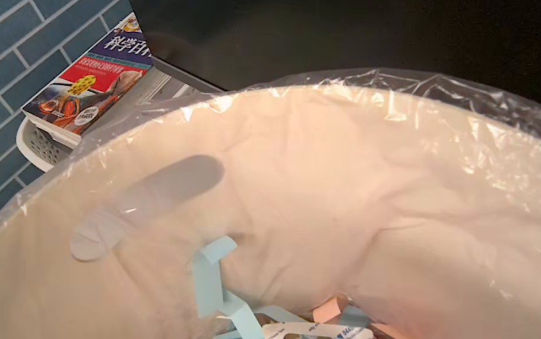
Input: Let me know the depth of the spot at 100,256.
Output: It's about 208 millimeters away.
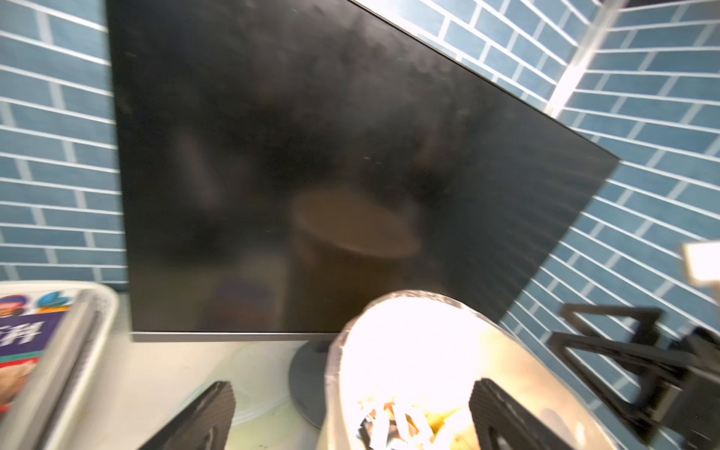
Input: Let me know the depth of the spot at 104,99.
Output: It's about 400 millimeters away.
